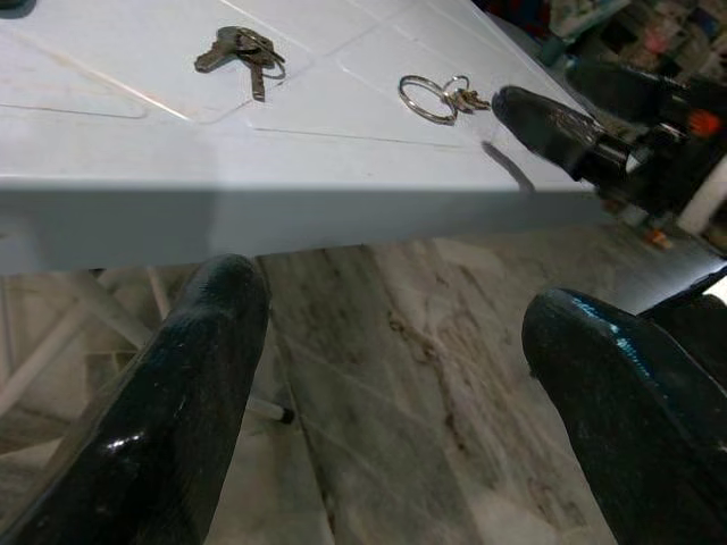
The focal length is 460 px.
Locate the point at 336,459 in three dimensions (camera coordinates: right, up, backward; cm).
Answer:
(-5.9, -36.1, -89.6)

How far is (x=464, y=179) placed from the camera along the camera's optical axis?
0.24 metres

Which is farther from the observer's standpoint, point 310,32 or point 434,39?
point 434,39

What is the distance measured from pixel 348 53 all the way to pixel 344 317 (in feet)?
2.84

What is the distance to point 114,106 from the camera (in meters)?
0.17

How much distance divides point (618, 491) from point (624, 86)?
0.761 feet

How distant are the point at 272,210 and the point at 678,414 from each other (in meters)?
0.15

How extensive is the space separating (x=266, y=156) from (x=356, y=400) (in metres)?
0.86

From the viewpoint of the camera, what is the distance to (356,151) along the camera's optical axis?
222 mm

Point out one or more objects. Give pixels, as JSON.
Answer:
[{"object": "ring", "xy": [432, 98]}]

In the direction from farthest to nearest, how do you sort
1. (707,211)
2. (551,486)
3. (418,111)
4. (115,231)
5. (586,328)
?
(551,486), (418,111), (707,211), (115,231), (586,328)

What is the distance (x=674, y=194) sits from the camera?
0.21 meters

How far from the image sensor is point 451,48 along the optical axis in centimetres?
37.8

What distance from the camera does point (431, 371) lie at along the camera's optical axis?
3.744 feet

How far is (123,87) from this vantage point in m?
0.18

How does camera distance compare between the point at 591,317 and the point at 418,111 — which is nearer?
the point at 591,317

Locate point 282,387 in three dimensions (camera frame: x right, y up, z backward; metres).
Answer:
(-0.171, -0.231, -0.932)

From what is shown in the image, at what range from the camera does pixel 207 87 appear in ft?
0.67
